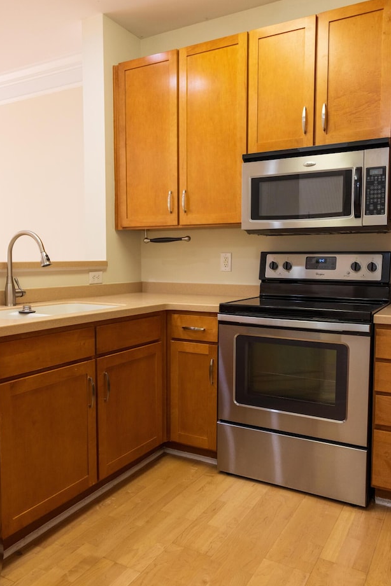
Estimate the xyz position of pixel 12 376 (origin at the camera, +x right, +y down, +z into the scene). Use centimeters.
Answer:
(-64, 29, 159)

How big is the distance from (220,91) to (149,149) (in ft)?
1.75

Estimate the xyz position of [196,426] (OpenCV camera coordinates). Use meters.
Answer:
(0.00, 0.70, 2.38)

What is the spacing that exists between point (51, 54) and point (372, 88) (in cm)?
237

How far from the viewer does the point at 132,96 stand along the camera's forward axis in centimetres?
277

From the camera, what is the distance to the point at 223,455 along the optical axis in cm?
228

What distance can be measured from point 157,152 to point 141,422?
1.55 m

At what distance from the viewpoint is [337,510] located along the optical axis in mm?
1948

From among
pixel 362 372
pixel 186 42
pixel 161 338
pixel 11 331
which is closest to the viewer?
pixel 11 331

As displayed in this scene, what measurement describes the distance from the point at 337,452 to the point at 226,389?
58 centimetres

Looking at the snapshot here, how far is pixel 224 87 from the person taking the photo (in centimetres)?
247

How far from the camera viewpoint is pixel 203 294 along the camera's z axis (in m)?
2.90

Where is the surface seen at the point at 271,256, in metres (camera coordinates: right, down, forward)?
(0.43, -0.21, 2.56)

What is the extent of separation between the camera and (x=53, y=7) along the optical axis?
8.64ft

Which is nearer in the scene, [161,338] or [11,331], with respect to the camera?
[11,331]

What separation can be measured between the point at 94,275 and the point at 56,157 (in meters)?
1.40

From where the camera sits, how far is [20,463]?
1623mm

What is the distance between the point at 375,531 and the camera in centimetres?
179

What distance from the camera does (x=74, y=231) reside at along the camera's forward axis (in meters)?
3.57

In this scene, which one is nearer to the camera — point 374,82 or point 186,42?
point 374,82

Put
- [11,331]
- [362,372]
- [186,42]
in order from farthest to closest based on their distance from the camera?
[186,42] → [362,372] → [11,331]

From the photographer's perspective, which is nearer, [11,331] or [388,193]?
[11,331]

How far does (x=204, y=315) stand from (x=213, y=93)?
4.02 ft
